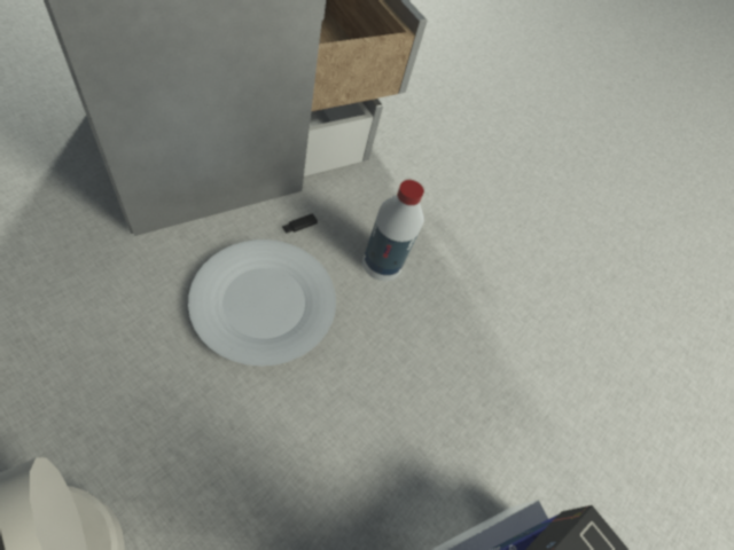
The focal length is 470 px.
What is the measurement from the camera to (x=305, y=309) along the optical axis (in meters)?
0.61

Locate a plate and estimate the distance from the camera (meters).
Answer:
(262, 303), 0.607 meters

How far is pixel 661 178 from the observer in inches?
36.40

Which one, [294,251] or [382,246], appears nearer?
[382,246]

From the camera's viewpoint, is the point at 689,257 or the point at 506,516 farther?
the point at 689,257

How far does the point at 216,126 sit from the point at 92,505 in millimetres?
411

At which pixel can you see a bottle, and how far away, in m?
(395, 232), 0.573 m

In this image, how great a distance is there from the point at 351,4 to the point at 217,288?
0.46 m

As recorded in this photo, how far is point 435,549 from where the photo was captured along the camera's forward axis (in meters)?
0.48

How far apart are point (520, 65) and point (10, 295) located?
40.70 inches

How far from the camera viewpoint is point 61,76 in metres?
0.76

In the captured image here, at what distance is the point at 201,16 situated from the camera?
0.44 metres

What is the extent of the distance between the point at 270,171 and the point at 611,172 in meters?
0.66

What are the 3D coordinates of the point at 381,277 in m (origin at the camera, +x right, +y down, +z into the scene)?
(0.020, 0.004, 0.660)

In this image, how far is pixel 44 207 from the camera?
624mm

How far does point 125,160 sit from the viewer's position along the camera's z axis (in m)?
0.53

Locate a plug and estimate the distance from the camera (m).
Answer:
(301, 224), 0.680 m

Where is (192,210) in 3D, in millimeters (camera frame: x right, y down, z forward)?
(-240, -89, 641)

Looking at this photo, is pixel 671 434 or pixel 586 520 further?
pixel 671 434

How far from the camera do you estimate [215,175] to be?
24.02 inches
